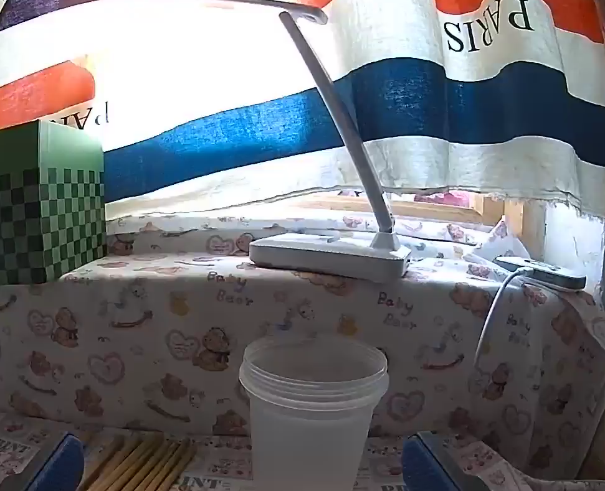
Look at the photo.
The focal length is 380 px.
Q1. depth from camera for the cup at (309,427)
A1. I'd estimate 201 millimetres.

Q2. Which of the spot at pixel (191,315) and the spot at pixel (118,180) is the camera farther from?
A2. The spot at pixel (118,180) sits farther back.

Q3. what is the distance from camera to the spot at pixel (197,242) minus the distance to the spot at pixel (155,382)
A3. 100 millimetres behind.

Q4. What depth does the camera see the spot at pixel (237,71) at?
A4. It's roughly 374 millimetres from the lens.

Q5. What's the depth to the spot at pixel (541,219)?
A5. 427 millimetres from the camera.

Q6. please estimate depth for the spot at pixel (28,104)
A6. Depth: 336 millimetres.

